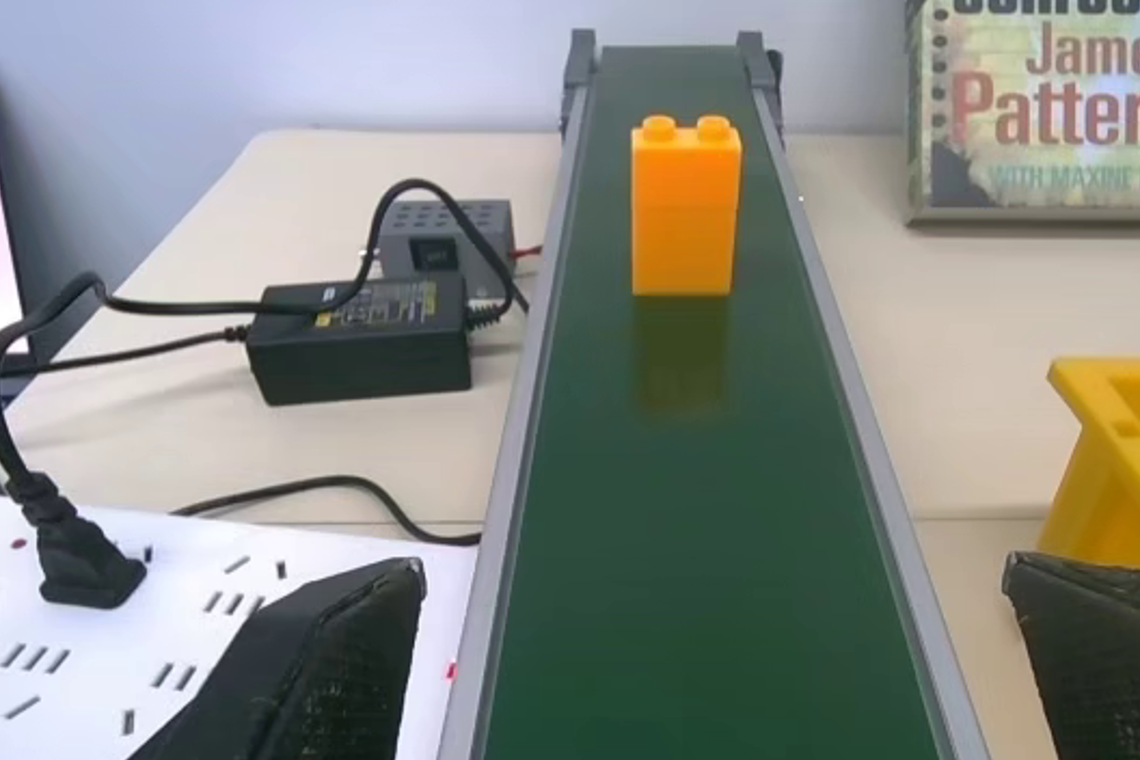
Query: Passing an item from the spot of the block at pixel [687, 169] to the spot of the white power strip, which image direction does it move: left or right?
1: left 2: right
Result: 1
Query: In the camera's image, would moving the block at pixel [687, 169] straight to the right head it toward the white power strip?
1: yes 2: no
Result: 2
